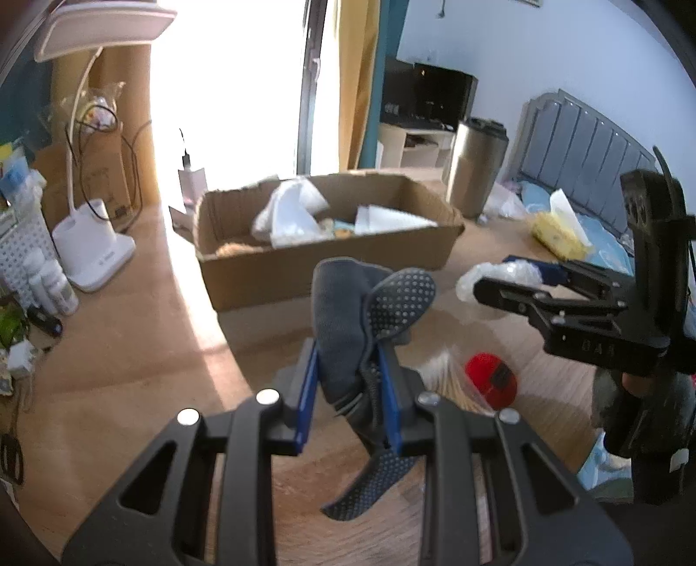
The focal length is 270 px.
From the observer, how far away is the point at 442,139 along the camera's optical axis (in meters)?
1.477

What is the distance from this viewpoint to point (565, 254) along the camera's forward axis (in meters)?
0.337

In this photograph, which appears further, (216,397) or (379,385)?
(216,397)

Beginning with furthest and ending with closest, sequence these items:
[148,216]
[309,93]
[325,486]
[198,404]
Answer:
1. [309,93]
2. [148,216]
3. [198,404]
4. [325,486]

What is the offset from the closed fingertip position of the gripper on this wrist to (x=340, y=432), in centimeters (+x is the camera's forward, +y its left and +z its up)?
(3.1, 0.4, -6.7)

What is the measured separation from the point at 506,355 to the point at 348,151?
0.975m

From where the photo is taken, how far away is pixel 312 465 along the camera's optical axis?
0.141 metres

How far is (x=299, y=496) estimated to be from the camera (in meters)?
0.124

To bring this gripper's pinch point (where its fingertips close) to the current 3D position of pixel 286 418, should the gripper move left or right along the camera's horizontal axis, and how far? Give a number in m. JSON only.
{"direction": "left", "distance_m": 0.018}

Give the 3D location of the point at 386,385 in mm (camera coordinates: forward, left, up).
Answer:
(88, -14, -36)

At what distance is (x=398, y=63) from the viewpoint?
1234 millimetres

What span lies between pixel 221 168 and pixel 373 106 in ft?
2.500

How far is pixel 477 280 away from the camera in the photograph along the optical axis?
0.164 m

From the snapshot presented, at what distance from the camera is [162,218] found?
335 mm

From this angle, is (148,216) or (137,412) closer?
(137,412)

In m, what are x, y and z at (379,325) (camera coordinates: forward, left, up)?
(0.118, -0.015, -0.019)

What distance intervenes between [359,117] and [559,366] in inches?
41.14

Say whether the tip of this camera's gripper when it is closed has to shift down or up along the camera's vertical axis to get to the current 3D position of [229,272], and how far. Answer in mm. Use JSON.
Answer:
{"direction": "up", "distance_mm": 42}

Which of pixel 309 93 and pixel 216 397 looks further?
pixel 309 93

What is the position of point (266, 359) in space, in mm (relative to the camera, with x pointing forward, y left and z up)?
(198, 63, -61)

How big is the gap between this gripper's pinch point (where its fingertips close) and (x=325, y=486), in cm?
9.5

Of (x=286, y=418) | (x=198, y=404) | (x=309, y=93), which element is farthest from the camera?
(x=309, y=93)

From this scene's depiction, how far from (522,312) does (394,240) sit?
12.7 centimetres

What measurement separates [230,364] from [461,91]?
195.4 cm

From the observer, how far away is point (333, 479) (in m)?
0.136

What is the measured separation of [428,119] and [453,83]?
0.345m

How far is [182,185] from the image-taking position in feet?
0.969
